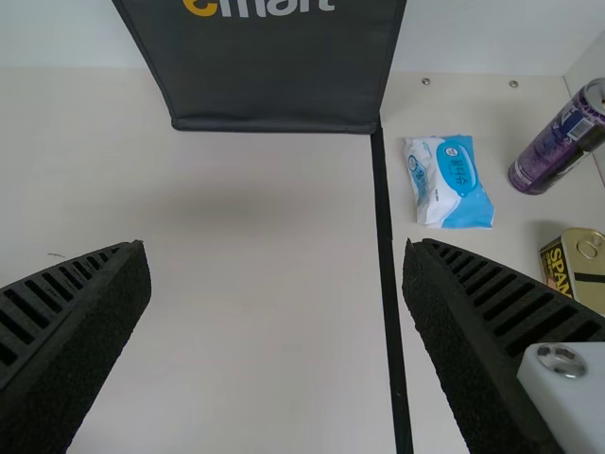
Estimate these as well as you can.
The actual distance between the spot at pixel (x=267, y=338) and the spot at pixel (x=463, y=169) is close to 31 cm.
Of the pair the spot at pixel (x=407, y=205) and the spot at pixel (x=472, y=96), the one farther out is the spot at pixel (x=472, y=96).
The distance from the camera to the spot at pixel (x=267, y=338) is 42 cm.
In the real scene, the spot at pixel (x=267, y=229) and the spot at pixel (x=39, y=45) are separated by 45 cm, point to point.
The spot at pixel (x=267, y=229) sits 47 cm from the camera.
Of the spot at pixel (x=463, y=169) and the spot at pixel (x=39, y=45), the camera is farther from the spot at pixel (x=39, y=45).
